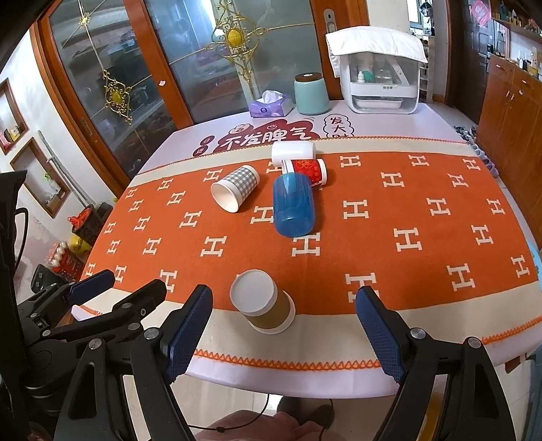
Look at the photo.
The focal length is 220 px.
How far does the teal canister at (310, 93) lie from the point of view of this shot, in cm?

63.8 cm from the camera.

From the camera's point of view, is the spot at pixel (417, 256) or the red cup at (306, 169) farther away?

The red cup at (306, 169) lies farther out.

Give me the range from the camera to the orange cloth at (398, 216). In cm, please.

About 35.4 cm from the camera.

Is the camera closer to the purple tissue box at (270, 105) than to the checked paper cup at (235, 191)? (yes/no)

No

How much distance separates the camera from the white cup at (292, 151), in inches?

The depth is 18.5 in.

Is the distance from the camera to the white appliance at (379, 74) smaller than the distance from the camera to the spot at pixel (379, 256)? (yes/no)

No

